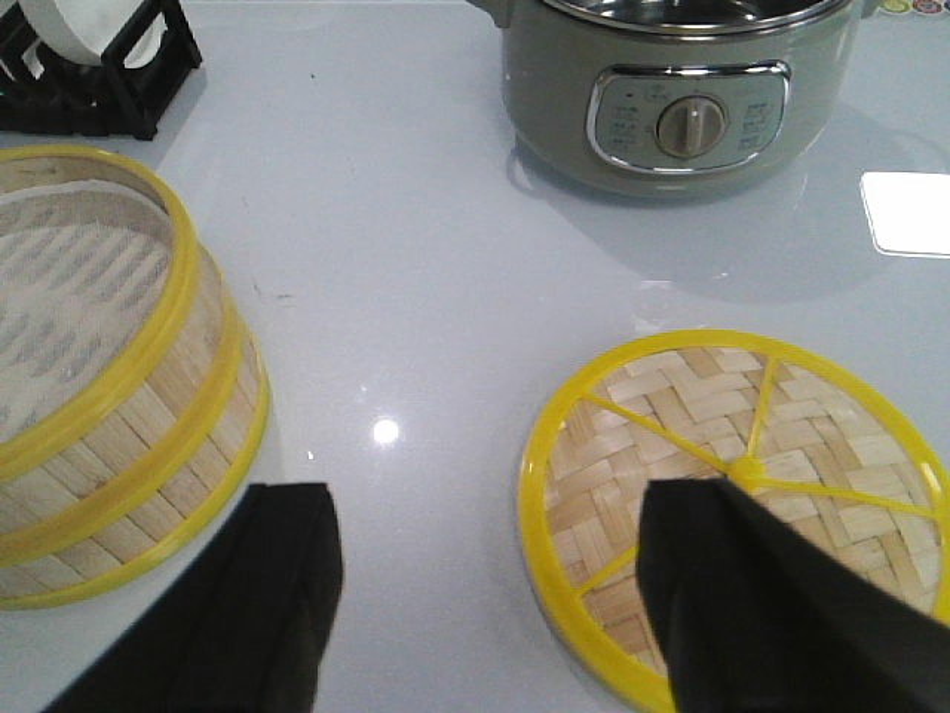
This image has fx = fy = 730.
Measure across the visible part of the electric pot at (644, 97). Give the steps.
True size: about 22.0 cm
Edges: (505, 98), (834, 98)
Size in pixels = 834 - 505 = 329 px
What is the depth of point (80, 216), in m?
0.423
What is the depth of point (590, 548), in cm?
35.7
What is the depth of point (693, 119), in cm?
44.4
